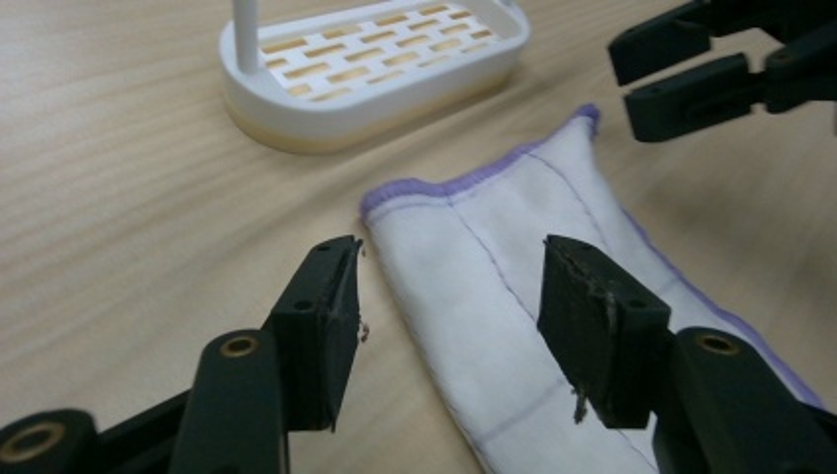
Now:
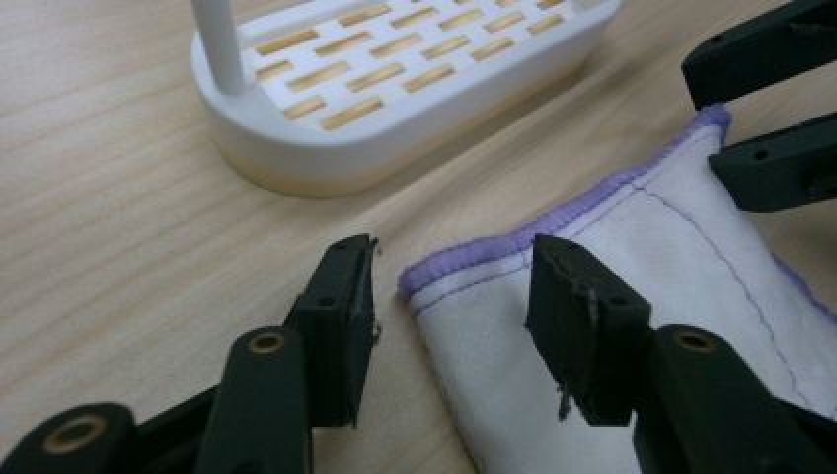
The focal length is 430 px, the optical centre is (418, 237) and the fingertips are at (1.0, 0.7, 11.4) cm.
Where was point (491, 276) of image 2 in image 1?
[423, 203]
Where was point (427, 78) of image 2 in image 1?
[385, 77]
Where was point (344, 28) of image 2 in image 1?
[326, 40]
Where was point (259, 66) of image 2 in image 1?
[264, 59]
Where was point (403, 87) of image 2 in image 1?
[367, 83]
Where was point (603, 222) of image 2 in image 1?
[506, 177]
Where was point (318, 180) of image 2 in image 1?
[304, 139]
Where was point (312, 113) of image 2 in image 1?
[302, 94]
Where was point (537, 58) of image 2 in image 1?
[467, 68]
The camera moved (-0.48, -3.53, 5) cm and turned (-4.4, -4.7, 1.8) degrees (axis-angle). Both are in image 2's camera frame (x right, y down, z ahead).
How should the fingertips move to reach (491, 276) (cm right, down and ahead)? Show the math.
In image 1: (423, 203)
Lens distortion: small
With the camera's turn undone = (423, 203) rotated by (4.4, 4.7, -1.8) degrees = (457, 169)
Shift in y = 169 - 276 = -107 px
Pixels from centre = 169 - 237 = -68 px
Depth = (focal length * move down - pixels from centre * move ahead) / shift = (430 * (-3.53) - (-68) * 5) / (-107) = (-1517.9 - (-340)) / (-107) = -1177.9 / (-107) = 11.0 cm
Right of the camera = (x - centre x) * depth / focal length = (491 - 418) * 11.0 / 430 = 1.9 cm
Down from the camera = (y - centre y) * depth / focal length = (276 - 237) * 11.0 / 430 = 1.0 cm
Offset = (right, down, depth) - fingertips = (1.9, 1.0, 11.0) - (1.0, 0.7, 11.4) = (0.9, 0.3, -0.4) cm
Between the fingers? yes
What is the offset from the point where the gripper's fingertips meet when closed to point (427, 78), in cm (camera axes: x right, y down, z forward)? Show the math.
In image 1: (385, 77)
Lens distortion: small
With the camera's turn undone = (385, 77) rotated by (4.4, 4.7, -1.8) degrees = (414, 39)
Shift in y = 39 - 78 = -39 px
Pixels from centre = 39 - 237 = -198 px
Depth = (focal length * move down - pixels from centre * move ahead) / shift = (430 * (-3.53) - (-198) * 5) / (-39) = (-1517.9 - (-990)) / (-39) = -527.9 / (-39) = 13.5 cm
Right of the camera = (x - centre x) * depth / focal length = (427 - 418) * 13.5 / 430 = 0.3 cm
Down from the camera = (y - centre y) * depth / focal length = (78 - 237) * 13.5 / 430 = -5.0 cm
Offset = (right, down, depth) - fingertips = (0.3, -5.0, 13.5) - (1.0, 0.7, 11.4) = (-0.7, -5.7, 2.1) cm
Between the fingers? no
